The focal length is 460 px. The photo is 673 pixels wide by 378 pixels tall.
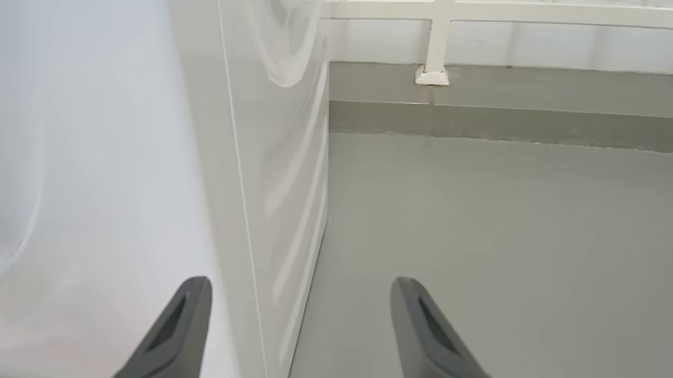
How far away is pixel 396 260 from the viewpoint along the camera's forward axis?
2.234 feet

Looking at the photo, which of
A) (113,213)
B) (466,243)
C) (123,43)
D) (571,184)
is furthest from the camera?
(571,184)

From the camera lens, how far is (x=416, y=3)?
937 millimetres

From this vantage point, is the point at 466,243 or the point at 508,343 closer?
the point at 508,343

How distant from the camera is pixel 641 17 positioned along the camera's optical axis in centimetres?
92.2

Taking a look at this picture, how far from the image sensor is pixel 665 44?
109.5cm

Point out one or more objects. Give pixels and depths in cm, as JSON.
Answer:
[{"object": "railing", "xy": [572, 15], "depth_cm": 93.1}]

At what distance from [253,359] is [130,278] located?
0.117 metres

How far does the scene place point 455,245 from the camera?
28.13 inches

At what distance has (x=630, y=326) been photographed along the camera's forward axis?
59.1 cm

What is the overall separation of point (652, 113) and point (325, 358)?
0.877 metres

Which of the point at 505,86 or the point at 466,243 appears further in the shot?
the point at 505,86

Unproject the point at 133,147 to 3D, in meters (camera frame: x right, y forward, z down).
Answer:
(-0.091, 0.196, -0.019)

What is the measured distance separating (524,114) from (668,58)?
429 millimetres

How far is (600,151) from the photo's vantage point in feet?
3.178

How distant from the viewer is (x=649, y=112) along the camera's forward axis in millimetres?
990

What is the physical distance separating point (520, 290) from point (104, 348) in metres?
0.539

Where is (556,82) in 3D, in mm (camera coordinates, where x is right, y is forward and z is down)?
(493, 1088, -239)
